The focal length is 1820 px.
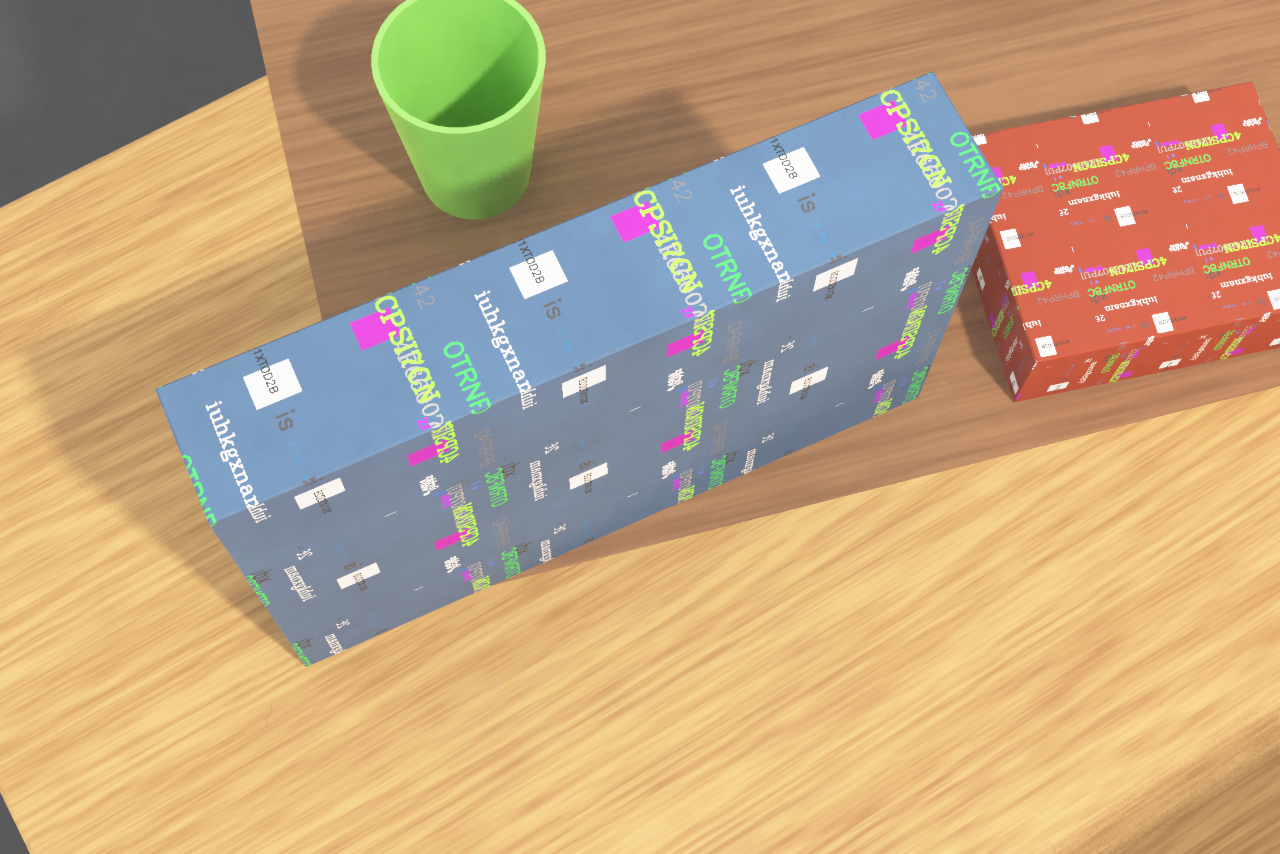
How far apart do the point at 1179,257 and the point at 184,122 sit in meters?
0.485

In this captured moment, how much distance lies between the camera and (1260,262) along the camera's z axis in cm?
82.9

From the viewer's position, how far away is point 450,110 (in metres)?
0.888

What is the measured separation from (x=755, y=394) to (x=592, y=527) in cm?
11.0

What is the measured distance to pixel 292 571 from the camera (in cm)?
69.2

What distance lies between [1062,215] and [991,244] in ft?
0.114

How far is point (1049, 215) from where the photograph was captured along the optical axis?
83.7 cm

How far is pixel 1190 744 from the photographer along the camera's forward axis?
800 millimetres

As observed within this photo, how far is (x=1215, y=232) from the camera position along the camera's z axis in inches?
32.86

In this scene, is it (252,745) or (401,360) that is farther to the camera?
(252,745)

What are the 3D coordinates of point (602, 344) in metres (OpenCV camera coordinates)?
(-0.013, -0.029, 0.641)

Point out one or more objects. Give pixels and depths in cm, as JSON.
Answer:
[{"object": "box", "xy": [588, 370], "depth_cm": 64.4}]

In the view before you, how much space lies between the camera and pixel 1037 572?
0.827 metres

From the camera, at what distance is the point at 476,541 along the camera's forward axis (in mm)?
757

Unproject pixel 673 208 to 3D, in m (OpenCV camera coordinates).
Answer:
(0.012, -0.079, 0.660)

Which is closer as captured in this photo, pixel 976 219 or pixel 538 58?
pixel 976 219

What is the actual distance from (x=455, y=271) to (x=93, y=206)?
0.317m

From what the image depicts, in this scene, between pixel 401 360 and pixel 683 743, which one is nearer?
pixel 401 360
